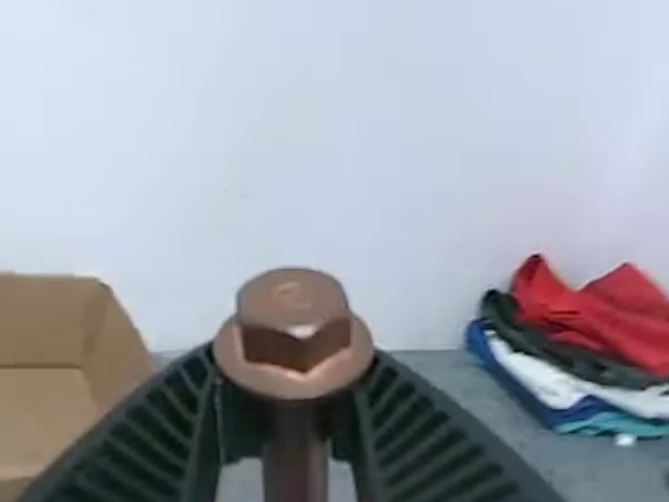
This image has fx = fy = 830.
Looking through the camera, pixel (x=545, y=188) is about 77.3cm away.
Looking through the camera, pixel (x=479, y=204) is about 73.7cm away.
Looking through the camera, pixel (x=569, y=460) is about 67.3cm away.
Looking through the camera, pixel (x=640, y=338) is about 76.0cm away.
Looking through the camera, pixel (x=293, y=371) is about 11.7cm away.
Looking through the camera, pixel (x=178, y=99) is about 54.7cm away.
The distance from the camera to pixel (x=293, y=182) is 62.3cm.
The estimated distance from pixel (x=293, y=371) to pixel (x=293, y=182) is 51.1cm.
